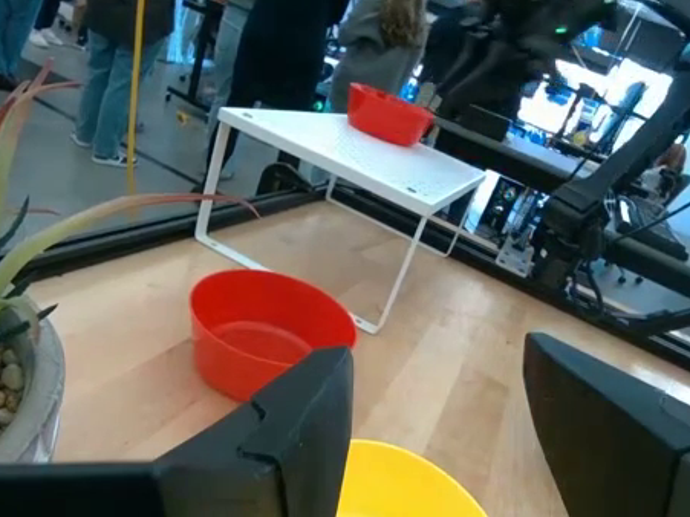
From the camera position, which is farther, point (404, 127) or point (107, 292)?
point (404, 127)

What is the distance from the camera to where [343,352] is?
0.096 metres

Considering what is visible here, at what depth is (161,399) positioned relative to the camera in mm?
312

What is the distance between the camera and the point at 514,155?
1066mm

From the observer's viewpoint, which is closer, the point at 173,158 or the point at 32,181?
the point at 32,181

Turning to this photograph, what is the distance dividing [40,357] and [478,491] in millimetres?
267

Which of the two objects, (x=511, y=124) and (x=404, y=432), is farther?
(x=511, y=124)

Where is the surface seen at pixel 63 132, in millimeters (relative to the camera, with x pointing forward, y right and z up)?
(2782, -1496, 674)

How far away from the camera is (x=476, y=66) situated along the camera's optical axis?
52.3 centimetres

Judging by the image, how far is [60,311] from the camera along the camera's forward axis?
14.02 inches

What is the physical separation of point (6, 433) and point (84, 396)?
0.425 ft

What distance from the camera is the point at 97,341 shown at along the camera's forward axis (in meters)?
0.341

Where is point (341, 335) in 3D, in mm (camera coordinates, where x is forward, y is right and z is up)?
(378, -1, -59)

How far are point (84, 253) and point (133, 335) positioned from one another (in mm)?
97

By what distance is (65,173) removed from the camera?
2.335 metres

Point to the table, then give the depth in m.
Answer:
[331,150], 0.462 m

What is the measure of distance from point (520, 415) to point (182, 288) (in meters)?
0.310

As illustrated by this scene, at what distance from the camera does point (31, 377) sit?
0.613ft
